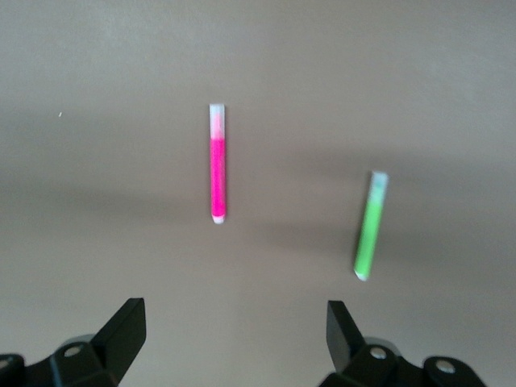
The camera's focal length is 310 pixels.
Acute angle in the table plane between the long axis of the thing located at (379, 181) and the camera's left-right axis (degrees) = 86
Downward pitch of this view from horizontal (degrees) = 72
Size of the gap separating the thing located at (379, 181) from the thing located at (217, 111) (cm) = 16.2
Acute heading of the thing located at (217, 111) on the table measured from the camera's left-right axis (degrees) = 88
